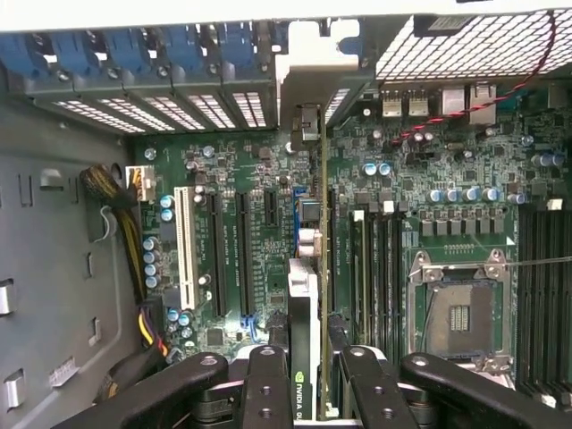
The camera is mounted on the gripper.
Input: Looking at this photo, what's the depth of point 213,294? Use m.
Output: 0.258m
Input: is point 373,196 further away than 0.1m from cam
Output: yes
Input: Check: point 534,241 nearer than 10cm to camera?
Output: no
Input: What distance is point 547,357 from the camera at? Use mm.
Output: 262mm
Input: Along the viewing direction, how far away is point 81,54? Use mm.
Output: 129mm
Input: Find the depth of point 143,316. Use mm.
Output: 232mm
